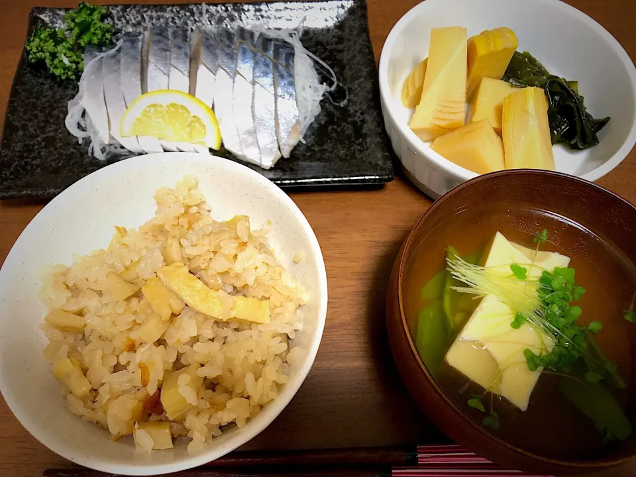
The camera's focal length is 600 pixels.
Question: How much distance separates the camera from the cooked rice?
Answer: 9 inches

Question: Give the depth of pixel (556, 220) relative to the camera.
Answer: 10 inches

Question: Can you tell how far the wakame seaweed at pixel (558, 102) is from the camera?
Answer: 12 inches

Question: how about the raw fish slice at pixel (245, 97), is it farther than 8 inches from the camera
Answer: yes

Question: How far from the camera would you say the lemon slice at pixel (171, 118) is?
Answer: 12 inches

Question: Tell me if pixel (70, 94) is beyond 9 inches from the camera.
Answer: yes

